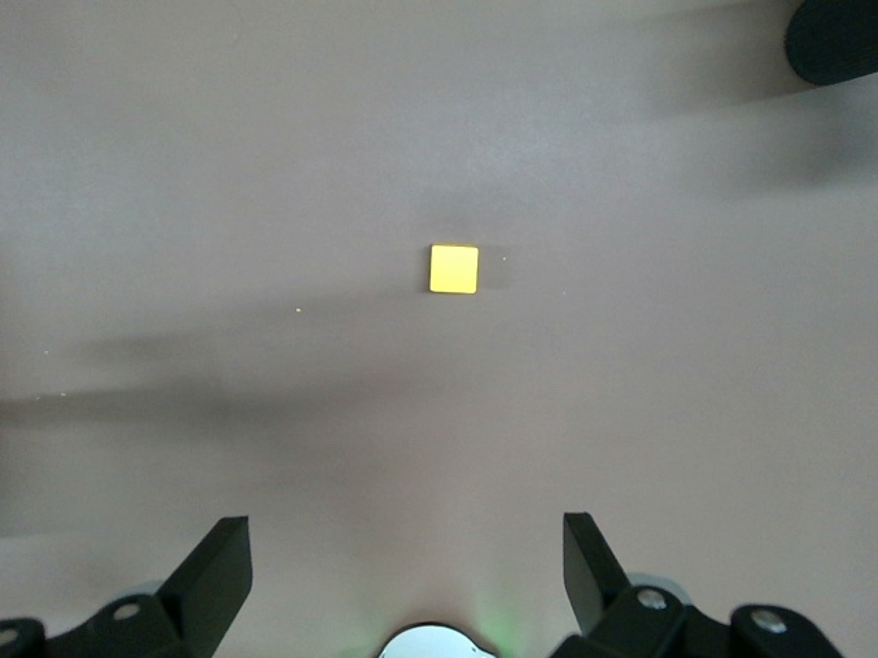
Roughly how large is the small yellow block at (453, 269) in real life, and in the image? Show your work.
Actual size ≈ 5.1 cm
Opposite edges: (452, 293), (455, 245)
Apparent size = √((455 - 452)² + (293 - 245)²) = 48 px
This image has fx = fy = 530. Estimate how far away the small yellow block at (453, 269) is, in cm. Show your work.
Depth = focal length × actual size / apparent size = 530 × 5.1 / 48 = 56.3 cm
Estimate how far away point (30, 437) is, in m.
0.663
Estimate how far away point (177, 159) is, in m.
0.587
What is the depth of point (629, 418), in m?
0.655
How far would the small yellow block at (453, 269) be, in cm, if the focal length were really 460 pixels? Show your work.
Depth = focal length × actual size / apparent size = 460 × 5.1 / 48 = 48.9 cm
